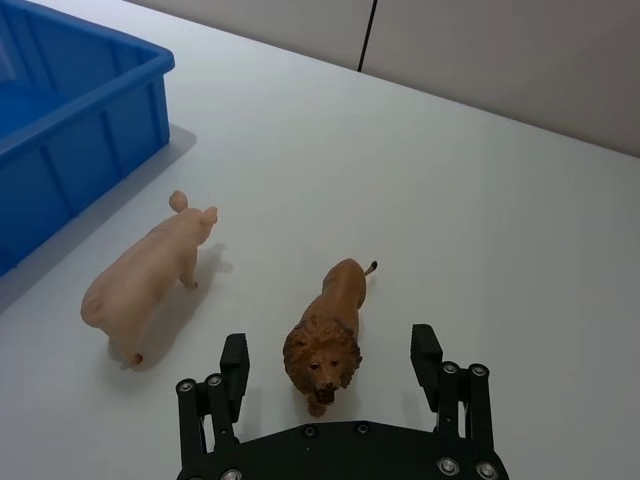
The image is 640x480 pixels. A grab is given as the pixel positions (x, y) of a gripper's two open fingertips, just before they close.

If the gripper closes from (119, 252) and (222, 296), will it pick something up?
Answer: Yes

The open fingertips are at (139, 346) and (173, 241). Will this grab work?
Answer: No

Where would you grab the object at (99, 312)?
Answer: [[116, 248], [224, 304]]

